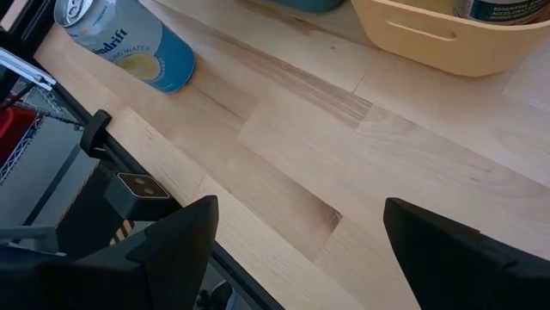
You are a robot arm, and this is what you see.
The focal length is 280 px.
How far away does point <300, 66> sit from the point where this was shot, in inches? 10.9 in
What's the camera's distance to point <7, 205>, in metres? 1.668 m
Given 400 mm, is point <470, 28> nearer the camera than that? Yes
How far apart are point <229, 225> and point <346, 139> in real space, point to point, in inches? 5.4 in
